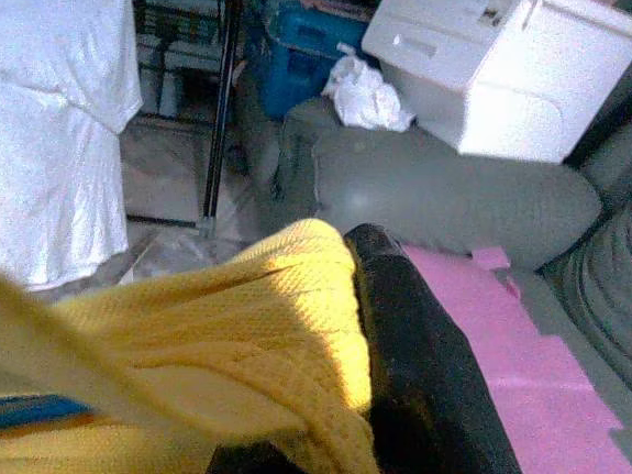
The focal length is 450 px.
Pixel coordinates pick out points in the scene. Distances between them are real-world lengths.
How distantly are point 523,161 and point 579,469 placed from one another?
0.571 m

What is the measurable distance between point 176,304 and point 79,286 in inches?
45.85

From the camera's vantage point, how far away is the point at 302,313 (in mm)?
67

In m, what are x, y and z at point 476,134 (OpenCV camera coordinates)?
(0.294, -0.189, 0.823)

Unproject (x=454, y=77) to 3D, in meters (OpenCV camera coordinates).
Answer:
(0.237, -0.275, 0.767)

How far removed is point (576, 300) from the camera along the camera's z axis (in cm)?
81.3

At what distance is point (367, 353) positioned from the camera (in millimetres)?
62

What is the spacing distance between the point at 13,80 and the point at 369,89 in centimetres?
61.6

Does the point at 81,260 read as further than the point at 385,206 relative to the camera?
Yes

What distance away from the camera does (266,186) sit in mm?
1121

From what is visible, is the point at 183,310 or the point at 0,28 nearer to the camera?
the point at 183,310

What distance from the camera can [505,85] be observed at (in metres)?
0.765

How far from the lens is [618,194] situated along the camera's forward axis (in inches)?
34.91

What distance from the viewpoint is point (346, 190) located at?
74.1 cm

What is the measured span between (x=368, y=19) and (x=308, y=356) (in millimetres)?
1074

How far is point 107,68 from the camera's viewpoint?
819 mm

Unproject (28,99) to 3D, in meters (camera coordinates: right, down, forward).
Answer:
(-0.495, -0.236, 0.740)

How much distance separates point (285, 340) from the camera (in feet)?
0.215

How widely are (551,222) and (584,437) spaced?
0.405 m

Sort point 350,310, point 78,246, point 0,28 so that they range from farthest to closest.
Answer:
point 78,246
point 0,28
point 350,310

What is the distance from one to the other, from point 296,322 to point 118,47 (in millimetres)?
920

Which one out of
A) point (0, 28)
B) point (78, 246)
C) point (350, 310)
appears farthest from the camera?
point (78, 246)
